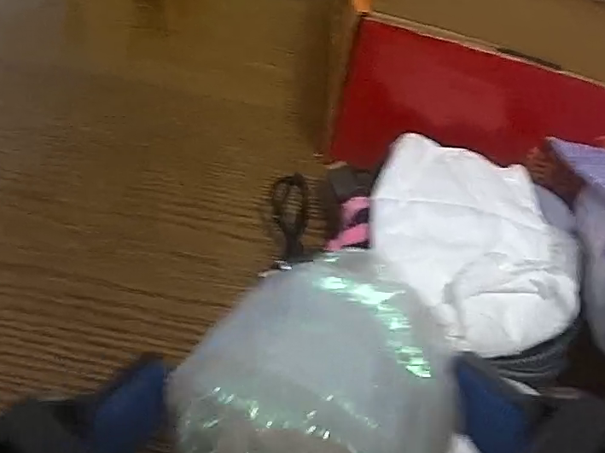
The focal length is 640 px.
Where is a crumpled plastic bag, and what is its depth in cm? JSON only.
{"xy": [314, 405], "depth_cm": 11.1}
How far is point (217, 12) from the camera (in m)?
0.42
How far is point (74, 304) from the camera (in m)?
0.19
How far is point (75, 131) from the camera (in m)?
0.27
